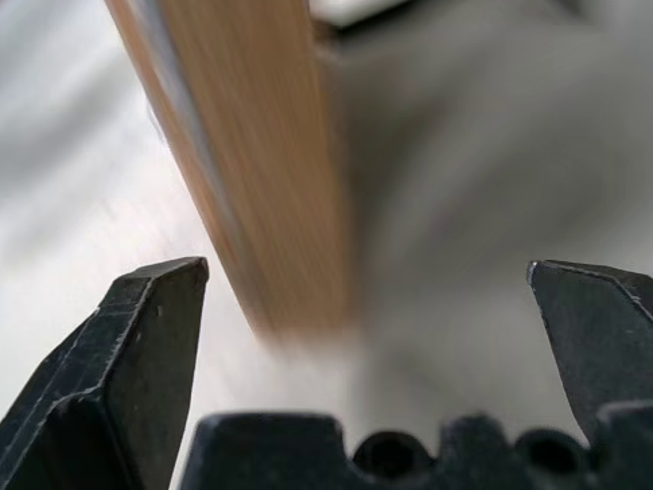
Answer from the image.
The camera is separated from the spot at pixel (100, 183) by 9.6 in.
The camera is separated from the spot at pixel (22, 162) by 12.0 in.
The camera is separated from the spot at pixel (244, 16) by 2.8 in.
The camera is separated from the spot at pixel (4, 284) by 9.2 in.
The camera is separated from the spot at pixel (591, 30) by 5.3 in.
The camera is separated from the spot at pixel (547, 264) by 3.8 in.
